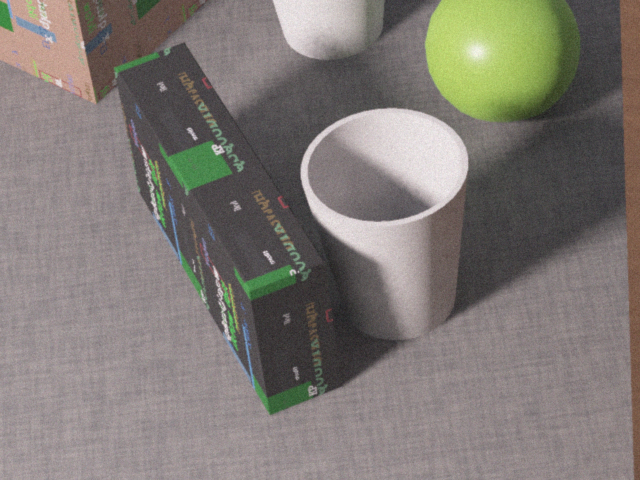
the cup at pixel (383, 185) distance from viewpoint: 4.6 feet.
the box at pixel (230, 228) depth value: 4.4 feet.
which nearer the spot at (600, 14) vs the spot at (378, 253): The spot at (378, 253).
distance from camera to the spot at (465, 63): 4.7 feet.
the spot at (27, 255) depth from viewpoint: 4.8 feet.
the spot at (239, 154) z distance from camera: 4.5 feet.
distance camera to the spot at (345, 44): 5.0 feet.
